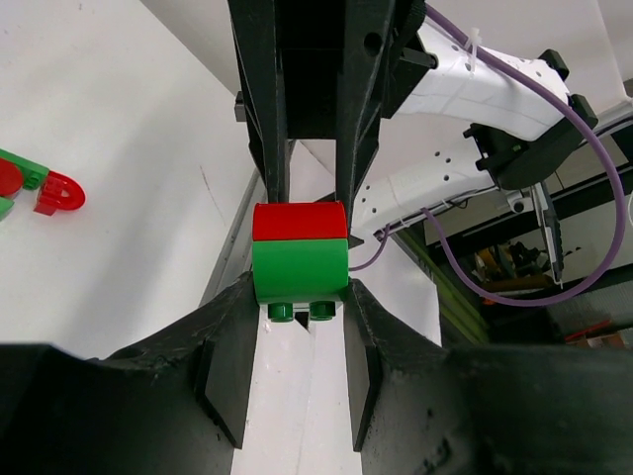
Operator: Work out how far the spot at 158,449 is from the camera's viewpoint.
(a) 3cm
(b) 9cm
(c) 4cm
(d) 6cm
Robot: (d) 6cm
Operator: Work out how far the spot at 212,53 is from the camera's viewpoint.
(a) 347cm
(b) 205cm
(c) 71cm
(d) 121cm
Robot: (c) 71cm
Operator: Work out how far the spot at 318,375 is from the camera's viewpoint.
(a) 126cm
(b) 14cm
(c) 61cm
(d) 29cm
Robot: (c) 61cm
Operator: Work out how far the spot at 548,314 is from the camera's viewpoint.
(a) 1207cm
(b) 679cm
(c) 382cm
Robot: (c) 382cm
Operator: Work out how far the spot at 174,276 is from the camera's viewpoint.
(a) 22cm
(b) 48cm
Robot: (b) 48cm
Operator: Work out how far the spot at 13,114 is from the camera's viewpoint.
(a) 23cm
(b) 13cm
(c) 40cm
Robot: (c) 40cm
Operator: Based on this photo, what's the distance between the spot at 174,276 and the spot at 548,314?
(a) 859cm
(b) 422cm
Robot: (b) 422cm
